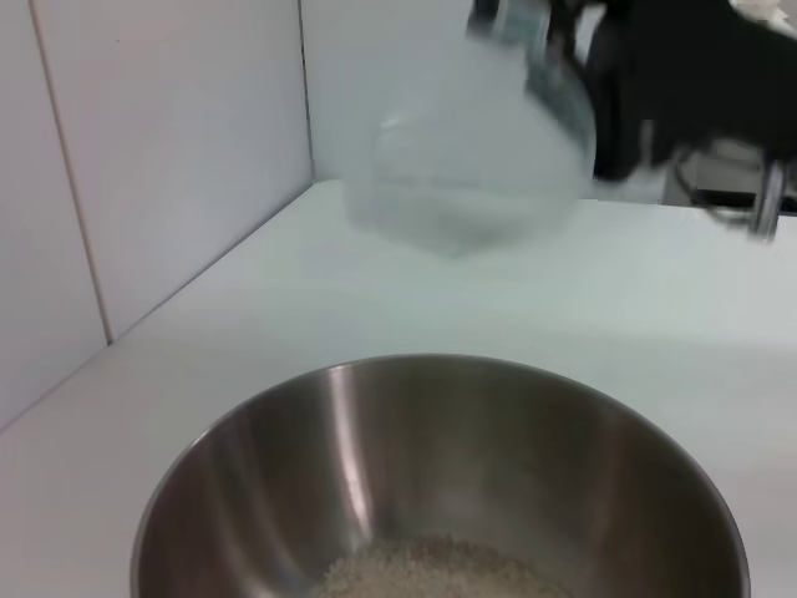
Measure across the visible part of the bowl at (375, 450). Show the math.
True span ≈ 22.5 cm
Edges: (165, 476), (706, 476)
Apparent span = 706 - 165 = 541 px
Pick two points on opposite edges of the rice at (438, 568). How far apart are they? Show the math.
True span ≈ 9.9 cm
Edges: (330, 568), (532, 568)
Apparent span = 532 - 330 = 202 px
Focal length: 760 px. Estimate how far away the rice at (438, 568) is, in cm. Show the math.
Depth = focal length × true span / apparent span = 760 × 9.9 / 202 = 37.2 cm
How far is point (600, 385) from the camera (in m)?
0.518
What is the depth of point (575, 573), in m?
0.367
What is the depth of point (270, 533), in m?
0.364
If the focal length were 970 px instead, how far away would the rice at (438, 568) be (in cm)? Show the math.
Depth = focal length × true span / apparent span = 970 × 9.9 / 202 = 47.5 cm
